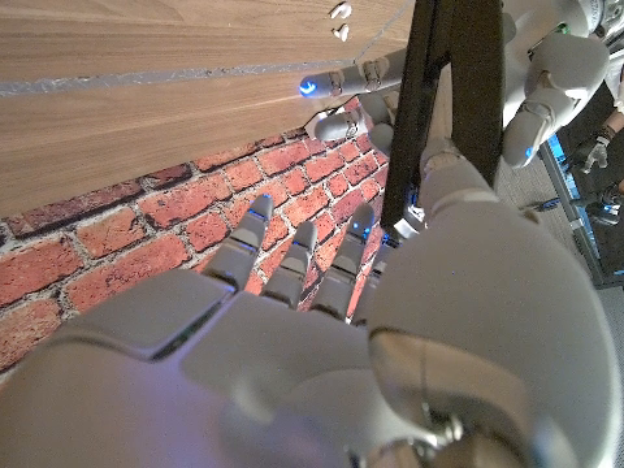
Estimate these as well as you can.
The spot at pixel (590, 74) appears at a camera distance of 14.5 centimeters.
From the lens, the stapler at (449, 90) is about 13.8 centimeters away.
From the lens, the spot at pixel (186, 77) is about 39.7 centimeters away.
